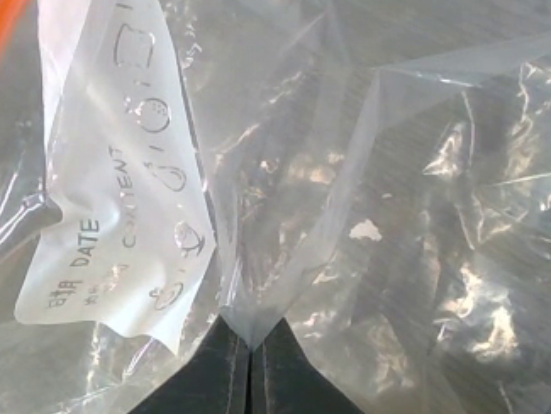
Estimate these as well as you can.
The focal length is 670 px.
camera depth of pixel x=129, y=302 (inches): 6.9
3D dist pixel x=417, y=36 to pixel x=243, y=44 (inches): 2.3
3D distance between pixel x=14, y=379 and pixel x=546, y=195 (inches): 8.0
